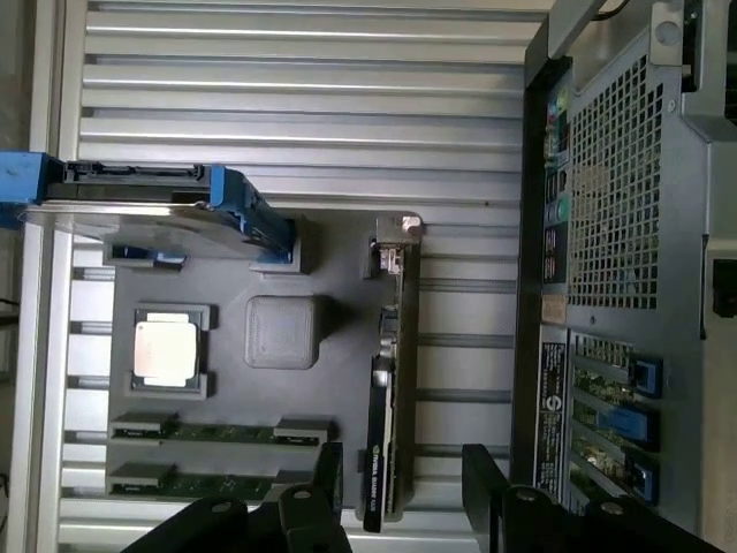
What is the distance between the point at (458, 434) and the point at (426, 400), measured point to point? Give it in centimetres. Answer in JSON.
Answer:
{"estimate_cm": 3.4}
If I'm looking through this camera, how far away is the point at (419, 76)? Give it in centimetres. Answer in JSON.
Answer:
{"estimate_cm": 33.0}
distance from the point at (587, 54) to the point at (732, 255)? Give it in centimetres. Answer in JSON.
Answer:
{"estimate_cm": 16.9}
Depth estimate for the point at (643, 150), please. Give it in centimetres. Answer in JSON.
Answer:
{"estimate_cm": 19.4}
distance camera the point at (587, 54)
Give it in centimetres. Answer in JSON.
Answer:
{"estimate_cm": 26.6}
Does the camera see the point at (706, 506) at a greater distance than the point at (458, 434)? Answer in JSON.
Answer:
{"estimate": false}
I want to know how far the point at (732, 255) is from the camera. Give it in centimetres. Answer in JSON.
Answer:
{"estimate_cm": 15.3}
